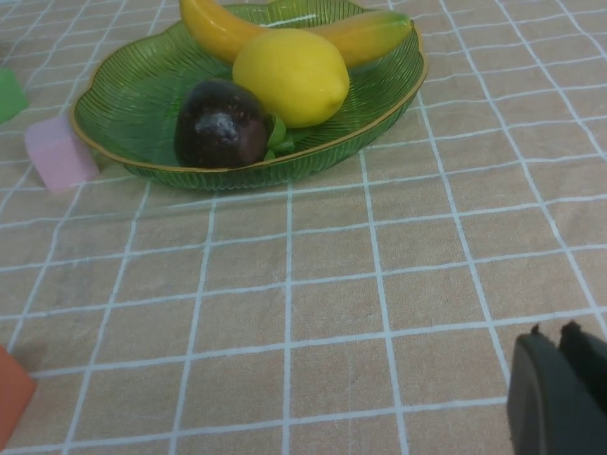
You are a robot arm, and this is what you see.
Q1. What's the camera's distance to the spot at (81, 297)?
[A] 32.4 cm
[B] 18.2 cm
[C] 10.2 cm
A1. [A]

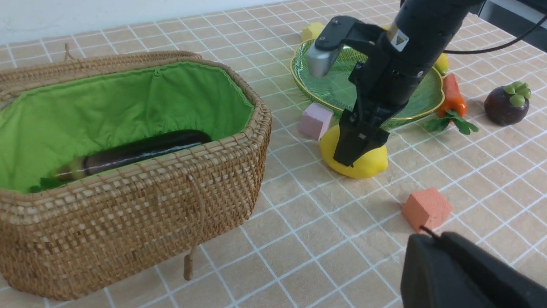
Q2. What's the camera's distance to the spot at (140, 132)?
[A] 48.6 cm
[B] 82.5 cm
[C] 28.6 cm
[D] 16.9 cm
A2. [A]

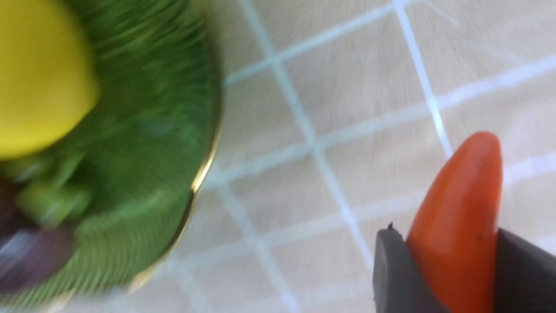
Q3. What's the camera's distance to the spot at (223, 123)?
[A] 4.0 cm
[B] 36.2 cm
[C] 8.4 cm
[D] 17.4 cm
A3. [D]

